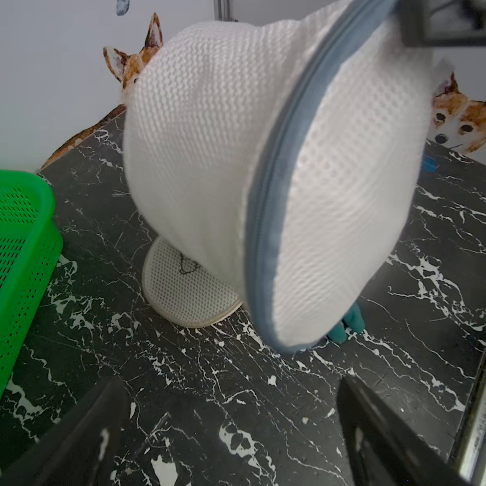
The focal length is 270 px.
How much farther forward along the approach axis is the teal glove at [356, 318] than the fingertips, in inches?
7.9 in forward.
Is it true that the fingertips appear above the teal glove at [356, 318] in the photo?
No.
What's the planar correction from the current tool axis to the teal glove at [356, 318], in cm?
It's 15.6 cm to the right and 15.1 cm down.
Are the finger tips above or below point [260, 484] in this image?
In the image, the finger tips are above point [260, 484].
